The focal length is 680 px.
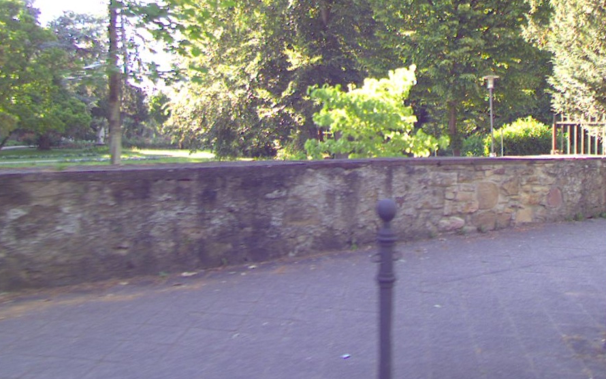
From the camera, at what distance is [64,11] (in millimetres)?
73266

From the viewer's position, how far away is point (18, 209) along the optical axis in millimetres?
5168

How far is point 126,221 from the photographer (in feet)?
18.6

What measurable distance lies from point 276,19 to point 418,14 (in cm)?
740

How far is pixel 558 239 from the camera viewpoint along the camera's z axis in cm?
764

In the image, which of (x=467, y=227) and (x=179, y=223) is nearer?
(x=179, y=223)

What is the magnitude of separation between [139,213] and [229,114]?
2358cm

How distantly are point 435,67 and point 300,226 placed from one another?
1813 cm

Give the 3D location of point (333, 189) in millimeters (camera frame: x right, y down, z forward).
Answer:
(315, -7, 6837)

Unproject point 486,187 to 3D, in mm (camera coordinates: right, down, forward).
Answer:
(2257, -24, 8184)

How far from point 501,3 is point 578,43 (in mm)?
11430

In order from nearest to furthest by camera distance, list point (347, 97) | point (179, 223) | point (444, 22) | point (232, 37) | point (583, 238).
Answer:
point (179, 223), point (583, 238), point (347, 97), point (444, 22), point (232, 37)

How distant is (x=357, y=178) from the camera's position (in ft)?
23.0

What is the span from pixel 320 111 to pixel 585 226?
4089 mm

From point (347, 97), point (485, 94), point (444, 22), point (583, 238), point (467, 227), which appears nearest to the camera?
point (583, 238)

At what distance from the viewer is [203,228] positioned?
19.9ft

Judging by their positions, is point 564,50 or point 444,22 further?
point 444,22

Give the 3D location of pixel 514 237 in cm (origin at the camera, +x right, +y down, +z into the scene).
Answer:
(243, 53, 771)

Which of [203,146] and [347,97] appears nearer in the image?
[347,97]

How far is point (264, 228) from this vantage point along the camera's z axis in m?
6.39

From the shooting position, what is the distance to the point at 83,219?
17.9ft

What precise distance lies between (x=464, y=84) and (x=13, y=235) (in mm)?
20859

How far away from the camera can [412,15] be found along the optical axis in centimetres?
2692
